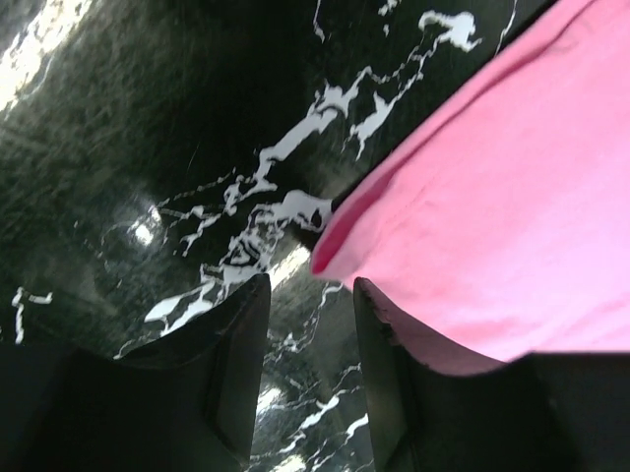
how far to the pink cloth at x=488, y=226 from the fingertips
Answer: ~0.087 m
